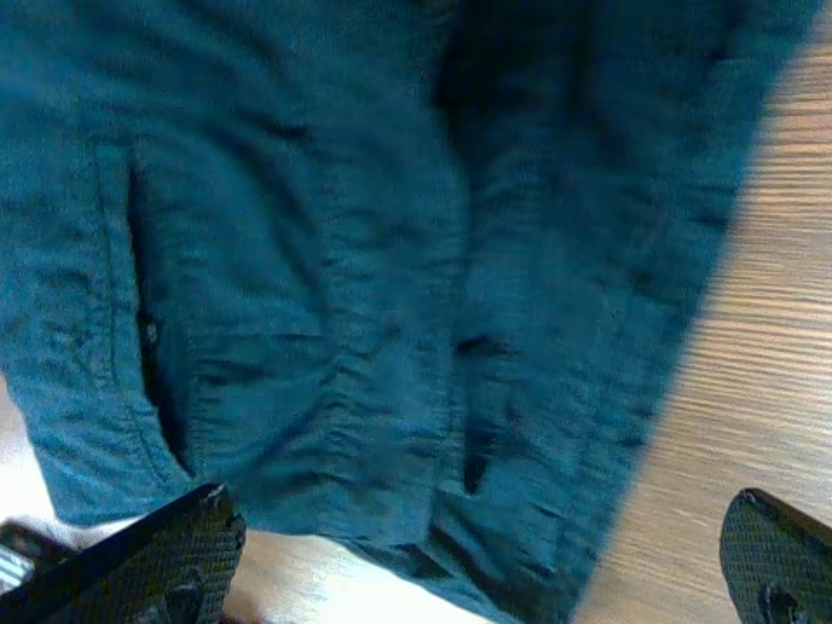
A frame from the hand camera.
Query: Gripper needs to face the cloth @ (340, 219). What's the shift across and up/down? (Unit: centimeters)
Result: Left 4.3 centimeters and up 2.6 centimeters
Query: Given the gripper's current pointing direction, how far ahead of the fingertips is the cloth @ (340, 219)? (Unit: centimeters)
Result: Approx. 9.3 centimeters
